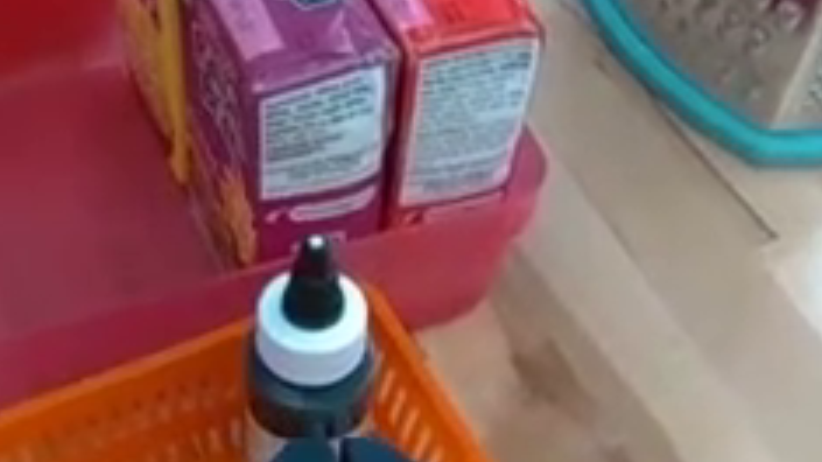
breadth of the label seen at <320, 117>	3.5 centimeters
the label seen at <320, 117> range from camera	30.5 centimeters
